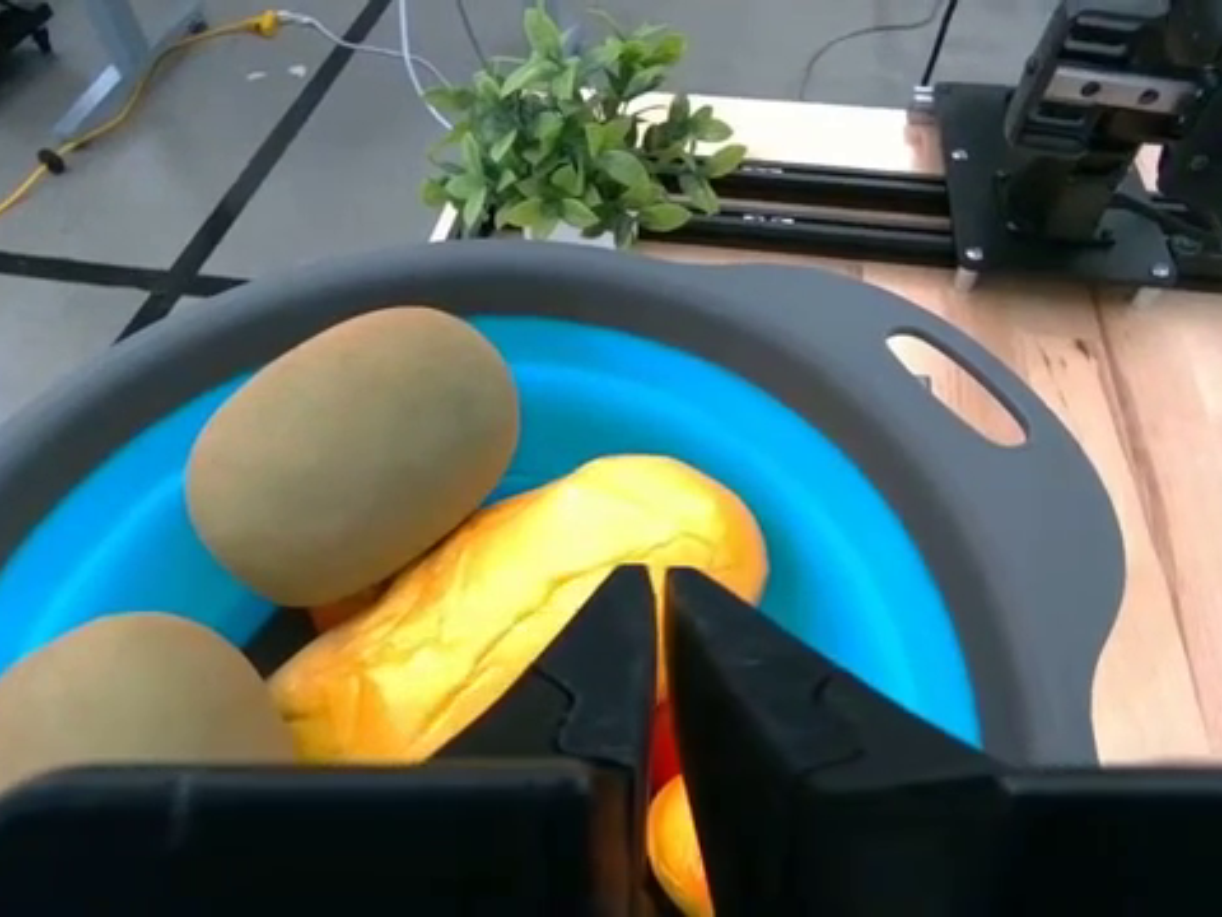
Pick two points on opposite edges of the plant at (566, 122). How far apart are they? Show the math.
Physical size: about 15.9 cm
Edges: (445, 115), (732, 132)
Size in the image = sqrt((732 - 445)^2 + (132 - 115)^2) = 288 px
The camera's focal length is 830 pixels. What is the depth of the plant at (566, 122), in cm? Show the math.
Distance = focal length * physical size / size in the image = 830 * 15.9 / 288 = 45.8 cm
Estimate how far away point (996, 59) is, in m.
2.314
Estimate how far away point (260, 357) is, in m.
0.184
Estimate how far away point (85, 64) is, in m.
2.412
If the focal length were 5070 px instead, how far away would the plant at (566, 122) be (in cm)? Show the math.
Distance = focal length * physical size / size in the image = 5070 * 15.9 / 288 = 279.9 cm
